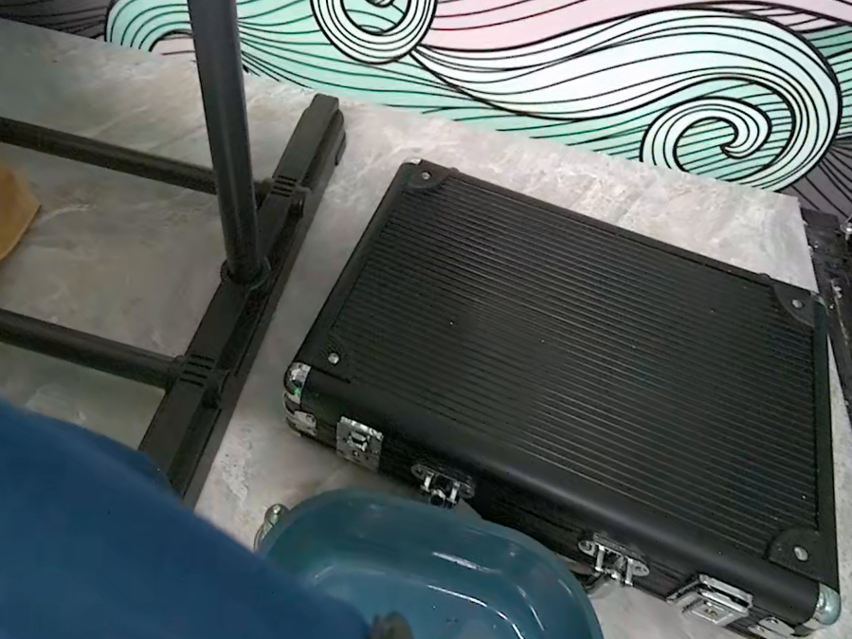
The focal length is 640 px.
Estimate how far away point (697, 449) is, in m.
0.347
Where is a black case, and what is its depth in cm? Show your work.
Position in the image: (551, 368)
Edges: (323, 309), (832, 482)
Size in the image = sqrt((832 - 323)^2 + (482 - 309)^2) = 538 px
Physical size ≈ 29.1 cm
Distance from the camera = focal length * physical size / size in the image = 640 * 29.1 / 538 = 34.6 cm
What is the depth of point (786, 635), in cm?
32.2
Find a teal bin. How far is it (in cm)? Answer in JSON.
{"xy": [481, 589], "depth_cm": 33.4}
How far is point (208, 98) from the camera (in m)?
0.322
